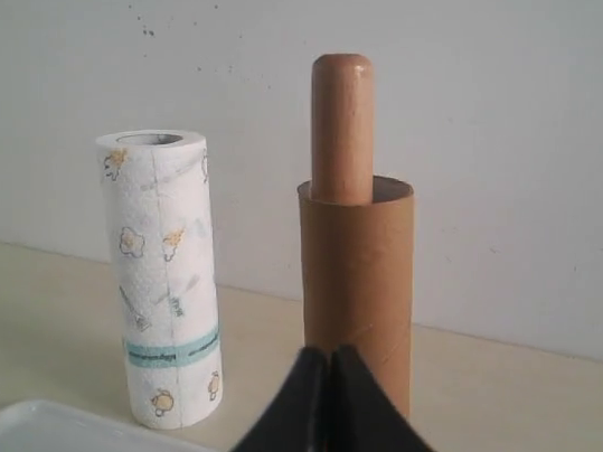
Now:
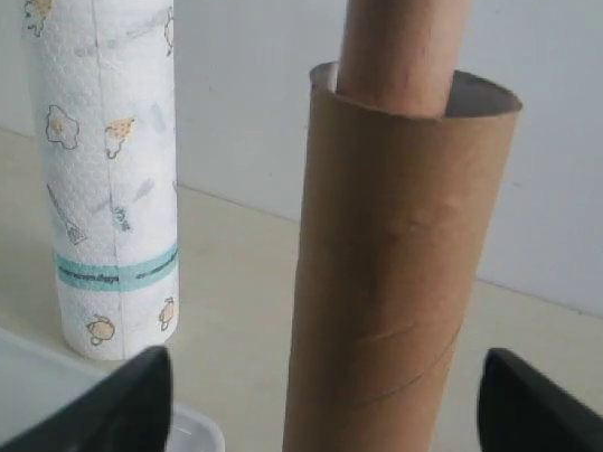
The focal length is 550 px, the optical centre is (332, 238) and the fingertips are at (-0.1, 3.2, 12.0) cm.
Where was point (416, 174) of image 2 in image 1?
[357, 234]
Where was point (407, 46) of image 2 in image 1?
[342, 168]
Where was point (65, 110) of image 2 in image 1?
[134, 229]
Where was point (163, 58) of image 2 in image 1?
[201, 185]
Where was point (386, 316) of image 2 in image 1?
[355, 319]
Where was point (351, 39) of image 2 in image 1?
[315, 169]
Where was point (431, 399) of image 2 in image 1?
[400, 379]
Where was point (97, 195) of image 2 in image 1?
[158, 290]
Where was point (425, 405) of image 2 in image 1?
[397, 382]
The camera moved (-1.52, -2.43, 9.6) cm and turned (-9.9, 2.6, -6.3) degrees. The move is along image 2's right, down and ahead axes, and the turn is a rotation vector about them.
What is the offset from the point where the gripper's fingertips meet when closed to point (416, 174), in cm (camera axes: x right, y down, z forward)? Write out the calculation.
In image 1: (357, 234)
Lens distortion: small
Corrected for the turn = (357, 234) rotated by (9.9, -2.6, 6.3) degrees = (338, 140)
Disparity in x = 338 − 416 = -78 px
Pixels from centre = 338 − 332 = 6 px
Depth = (focal length × move right − pixels from centre × move ahead) / disparity = (550 × (-1.52) − 6 × 9.6) / (-78) = (-836 − 57.6) / (-78) = -893.6 / (-78) = 11.5 cm
Right of the camera = (x − centre x) × depth / focal length = (416 − 332) × 11.5 / 550 = 1.8 cm
Down from the camera = (y − centre y) × depth / focal length = (174 − 238) × 11.5 / 550 = -1.3 cm
Offset = (right, down, depth) − fingertips = (1.8, -1.3, 11.5) − (-0.1, 3.2, 12.0) = (1.9, -4.5, -0.5) cm
Between the fingers? no
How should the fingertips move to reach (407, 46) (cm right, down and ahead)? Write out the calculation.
In image 1: (342, 168)
Lens distortion: small
Corrected for the turn = (342, 168) rotated by (9.9, -2.6, 6.3) degrees = (330, 69)
Disparity in x = 330 − 407 = -77 px
Pixels from centre = 330 − 332 = -2 px
Depth = (focal length × move right − pixels from centre × move ahead) / disparity = (550 × (-1.52) − (-2) × 9.6) / (-77) = (-836 − (-19.2)) / (-77) = -816.8 / (-77) = 10.6 cm
Right of the camera = (x − centre x) × depth / focal length = (407 − 332) × 10.6 / 550 = 1.4 cm
Down from the camera = (y − centre y) × depth / focal length = (46 − 238) × 10.6 / 550 = -3.7 cm
Offset = (right, down, depth) − fingertips = (1.4, -3.7, 10.6) − (-0.1, 3.2, 12.0) = (1.5, -6.9, -1.4) cm
Between the fingers? no
